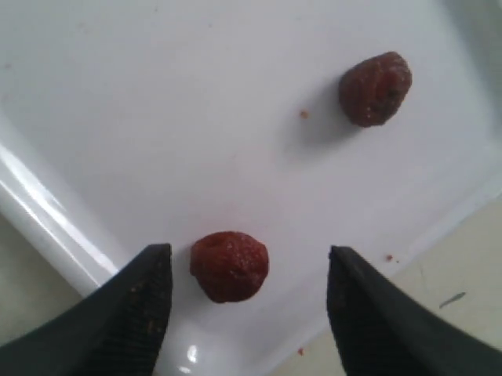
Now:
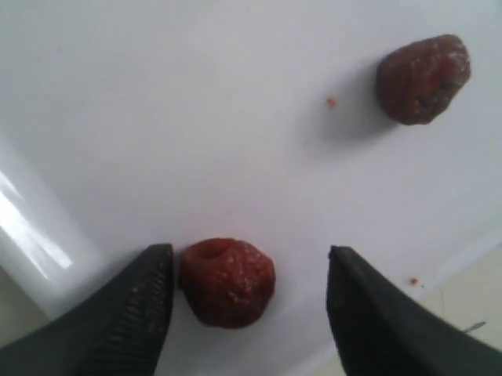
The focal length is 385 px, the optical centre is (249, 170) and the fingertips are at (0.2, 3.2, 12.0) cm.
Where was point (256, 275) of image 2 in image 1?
[251, 257]
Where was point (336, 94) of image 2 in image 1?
[308, 107]
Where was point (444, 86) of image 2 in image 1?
[390, 94]
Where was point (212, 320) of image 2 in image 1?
[217, 294]
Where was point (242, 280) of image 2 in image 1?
[240, 261]
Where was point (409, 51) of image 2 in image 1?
[360, 68]
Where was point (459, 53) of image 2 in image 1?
[398, 66]
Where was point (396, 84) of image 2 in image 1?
[352, 96]
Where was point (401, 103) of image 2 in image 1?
[358, 110]
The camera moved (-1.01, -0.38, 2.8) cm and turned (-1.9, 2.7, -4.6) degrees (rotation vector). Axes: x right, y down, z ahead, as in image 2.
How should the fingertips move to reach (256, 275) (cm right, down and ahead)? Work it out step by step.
Match in image 1: (251, 257)
Lens distortion: small
Without the rotation = (251, 257) rotated by (1.9, -2.7, 4.6) degrees = (226, 243)
Parallax in y = 243 - 275 = -32 px
Pixels from centre = 243 - 170 = 73 px
Depth = (focal length × move down - pixels from centre × move ahead) / parallax = (385 × (-0.38) - 73 × 2.8) / (-32) = (-146.3 - 204.4) / (-32) = -350.7 / (-32) = 11.0 cm
Right of the camera = (x - centre x) × depth / focal length = (256 - 249) × 11.0 / 385 = 0.2 cm
Down from the camera = (y - centre y) × depth / focal length = (275 - 170) × 11.0 / 385 = 3.0 cm
From the fingertips = (right, down, depth) - fingertips = (0.2, 3.0, 11.0) - (0.2, 3.2, 12.0) = (0.0, -0.2, -1.0) cm
If I closed now, would that point be between the fingertips? yes
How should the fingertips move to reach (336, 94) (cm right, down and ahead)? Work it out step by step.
Match in image 1: (308, 107)
Lens distortion: small
Without the rotation = (308, 107) rotated by (1.9, -2.7, 4.6) degrees = (295, 98)
Parallax in x = 295 - 336 = -41 px
Pixels from centre = 295 - 249 = 46 px
Depth = (focal length × move right - pixels from centre × move ahead) / parallax = (385 × (-1.01) - 46 × 2.8) / (-41) = (-388.85 - 128.8) / (-41) = -517.65 / (-41) = 12.6 cm
Right of the camera = (x - centre x) × depth / focal length = (336 - 249) × 12.6 / 385 = 2.8 cm
Down from the camera = (y - centre y) × depth / focal length = (94 - 170) × 12.6 / 385 = -2.5 cm
From the fingertips = (right, down, depth) - fingertips = (2.8, -2.5, 12.6) - (0.2, 3.2, 12.0) = (2.6, -5.7, 0.6) cm
If I closed now, would that point be between the fingertips? no
